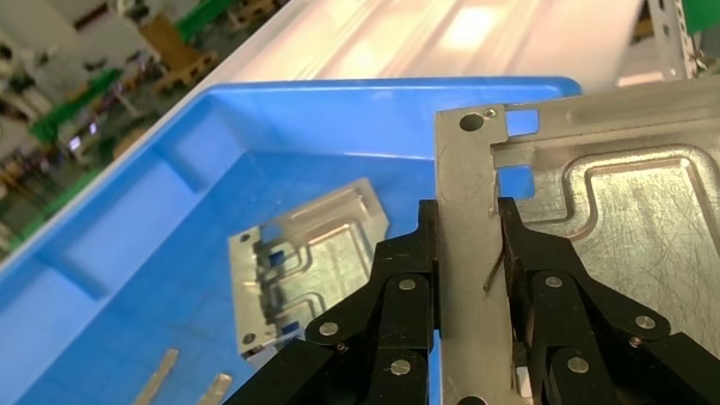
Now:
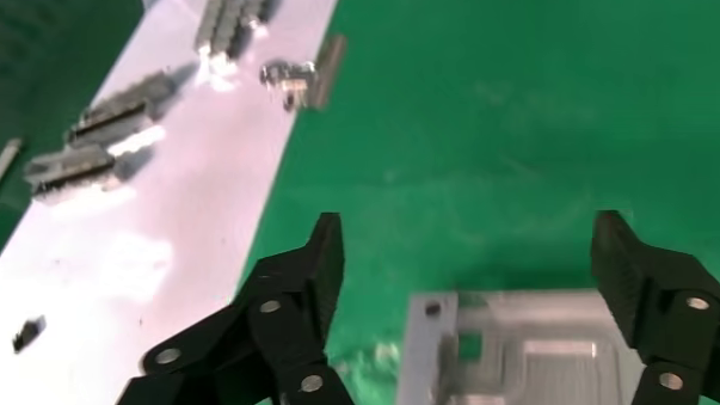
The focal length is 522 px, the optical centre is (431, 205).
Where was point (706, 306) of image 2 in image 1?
on the gripper
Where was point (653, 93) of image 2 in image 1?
out of view
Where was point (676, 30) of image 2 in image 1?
out of view
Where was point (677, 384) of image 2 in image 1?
on the gripper
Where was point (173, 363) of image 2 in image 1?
on the gripper
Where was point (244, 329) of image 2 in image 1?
on the gripper
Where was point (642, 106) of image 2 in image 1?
out of view
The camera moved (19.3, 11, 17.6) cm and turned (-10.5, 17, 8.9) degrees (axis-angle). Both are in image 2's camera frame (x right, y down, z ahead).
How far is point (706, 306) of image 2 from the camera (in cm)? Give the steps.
Match in image 1: it moves with the camera, so can't triangulate
Depth ≈ 11.1 cm
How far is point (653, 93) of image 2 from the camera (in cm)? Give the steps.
Match in image 1: out of view, so can't triangulate
Depth ≈ 28.8 cm
